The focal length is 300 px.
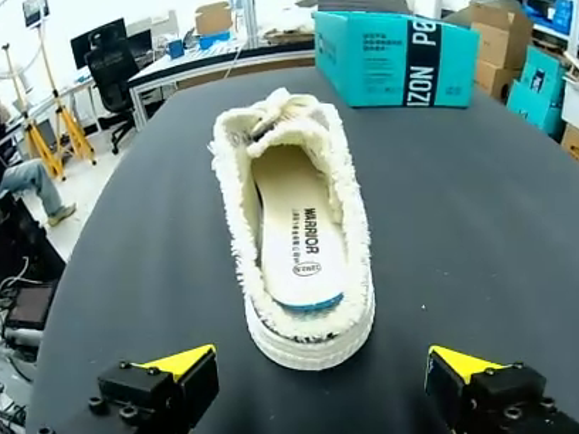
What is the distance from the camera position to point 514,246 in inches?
7.86

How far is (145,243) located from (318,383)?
195mm

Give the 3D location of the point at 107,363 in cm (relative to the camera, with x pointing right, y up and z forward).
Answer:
(-13.1, -9.9, 16.3)

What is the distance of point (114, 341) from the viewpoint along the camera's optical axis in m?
0.18

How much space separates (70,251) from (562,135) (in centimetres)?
300.2

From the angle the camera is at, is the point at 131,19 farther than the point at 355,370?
Yes

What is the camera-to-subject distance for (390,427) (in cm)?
12.0

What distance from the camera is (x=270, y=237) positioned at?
0.20m

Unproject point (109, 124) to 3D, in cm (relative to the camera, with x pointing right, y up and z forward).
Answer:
(-231.9, 121.3, 320.3)

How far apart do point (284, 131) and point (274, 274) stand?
0.277 ft

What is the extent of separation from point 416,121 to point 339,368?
14.36 inches

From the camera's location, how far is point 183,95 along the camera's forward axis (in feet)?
2.03

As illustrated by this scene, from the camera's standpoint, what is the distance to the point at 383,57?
1.252 feet

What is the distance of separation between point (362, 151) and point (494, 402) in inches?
12.07

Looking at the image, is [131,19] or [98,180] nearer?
[98,180]

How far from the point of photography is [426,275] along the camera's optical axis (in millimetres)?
192

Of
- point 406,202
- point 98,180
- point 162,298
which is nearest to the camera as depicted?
point 162,298

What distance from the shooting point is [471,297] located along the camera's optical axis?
17.2 centimetres

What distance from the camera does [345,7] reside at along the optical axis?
2.40 m

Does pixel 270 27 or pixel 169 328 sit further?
pixel 270 27

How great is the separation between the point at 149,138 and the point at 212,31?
5.091 feet

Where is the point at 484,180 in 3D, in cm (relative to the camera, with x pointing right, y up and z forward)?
(20.9, 4.3, 27.2)

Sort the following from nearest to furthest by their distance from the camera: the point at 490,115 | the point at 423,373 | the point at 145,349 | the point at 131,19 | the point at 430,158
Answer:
the point at 423,373
the point at 145,349
the point at 430,158
the point at 490,115
the point at 131,19
